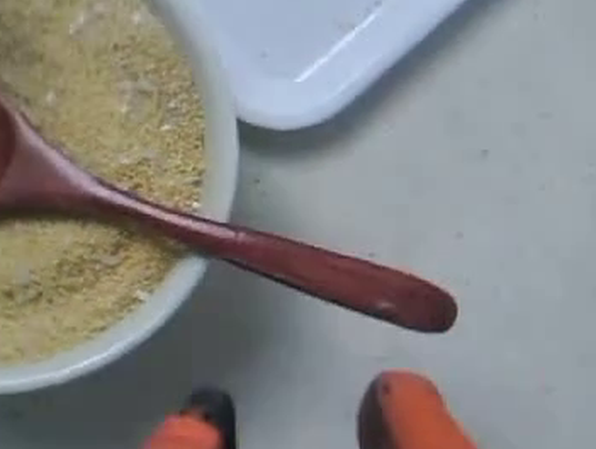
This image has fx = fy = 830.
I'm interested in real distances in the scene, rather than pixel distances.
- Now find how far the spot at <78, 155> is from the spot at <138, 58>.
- 31 mm
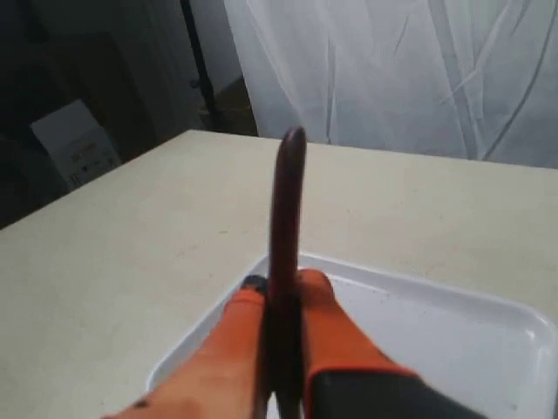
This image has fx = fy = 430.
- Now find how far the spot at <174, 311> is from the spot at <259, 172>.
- 277 mm
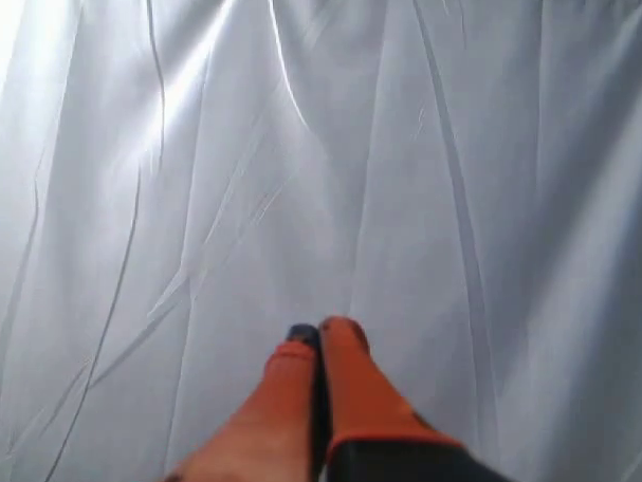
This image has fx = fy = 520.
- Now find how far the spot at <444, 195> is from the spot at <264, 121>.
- 303 mm
